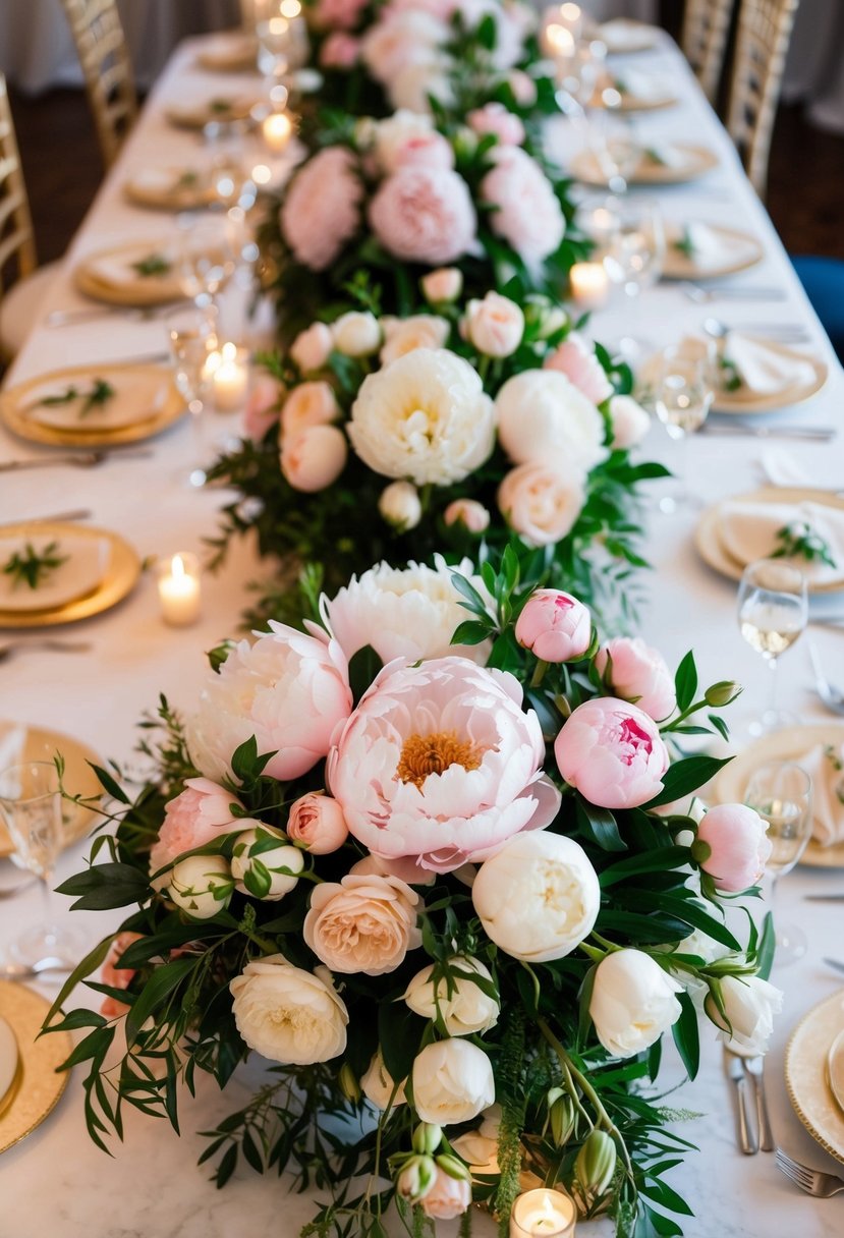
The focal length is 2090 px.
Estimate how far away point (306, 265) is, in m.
3.265
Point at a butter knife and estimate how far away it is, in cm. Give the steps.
Location: (741, 1105)
Edges: (727, 1049), (751, 1156)
Size in the image = √((751 − 727)² + (1156 − 1049)²) = 110 px
Physical size ≈ 10.9 cm
Distance = focal length × physical size ÷ size in the image = 2090 × 10.9 ÷ 110 = 207.1 cm
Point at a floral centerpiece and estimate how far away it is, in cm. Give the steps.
Location: (441, 446)
Edges: (214, 468), (641, 435)
Size in the image = √((641 − 214)² + (468 − 435)²) = 428 px
Physical size ≈ 52.9 cm
Distance = focal length × physical size ÷ size in the image = 2090 × 52.9 ÷ 428 = 258.3 cm
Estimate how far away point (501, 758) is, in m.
1.843
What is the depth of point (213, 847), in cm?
187.5
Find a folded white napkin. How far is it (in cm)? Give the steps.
Location: (767, 366)
Edges: (724, 348), (810, 384)
Size in the image = √((810 − 724)² + (384 − 348)²) = 93 px
Physical size ≈ 14.6 cm
Distance = focal length × physical size ÷ size in the image = 2090 × 14.6 ÷ 93 = 328.1 cm
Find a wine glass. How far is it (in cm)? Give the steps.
Location: (784, 836)
Edges: (781, 762), (788, 962)
Size in the image = √((788 − 781)² + (962 − 762)²) = 200 px
Physical size ≈ 20.8 cm
Distance = focal length × physical size ÷ size in the image = 2090 × 20.8 ÷ 200 = 217.4 cm
